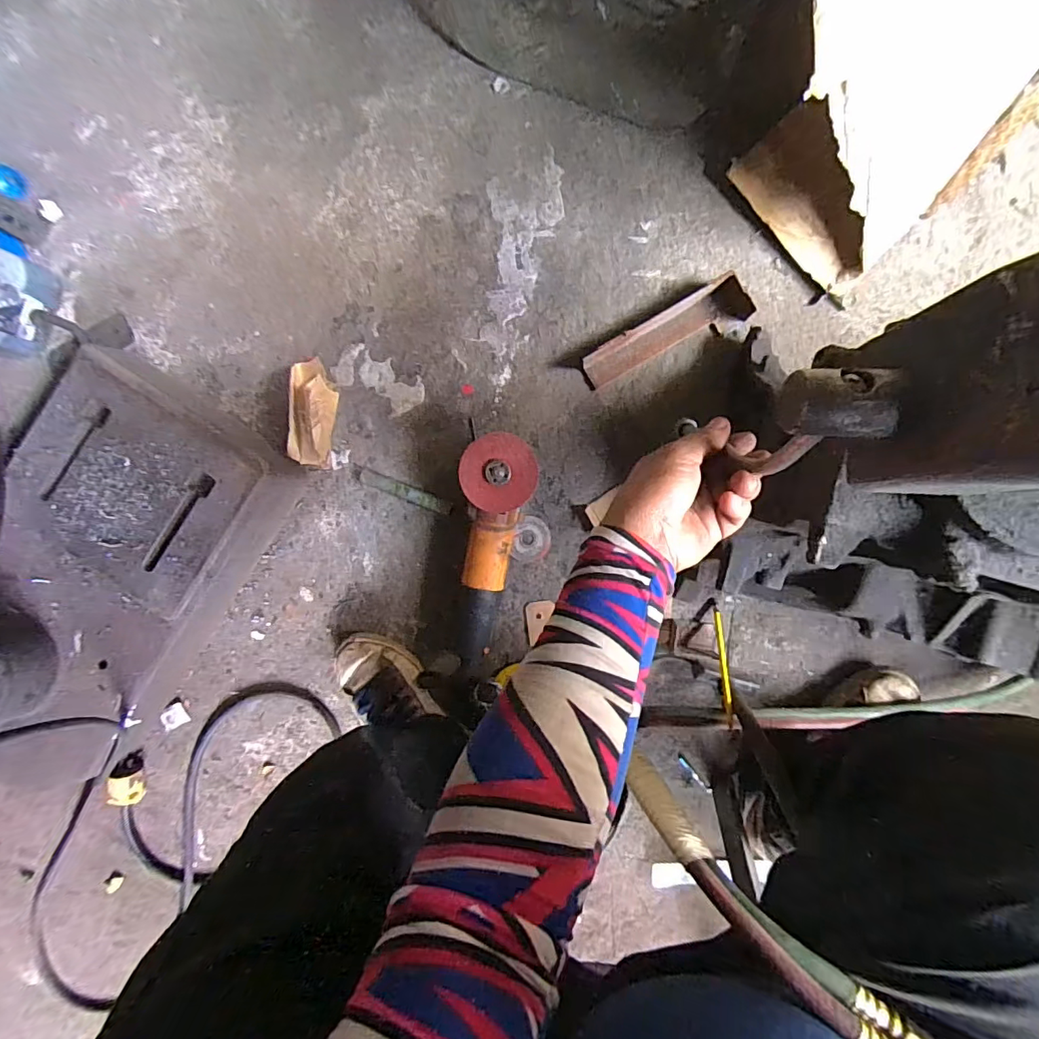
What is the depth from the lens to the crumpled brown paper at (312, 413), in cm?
65.8
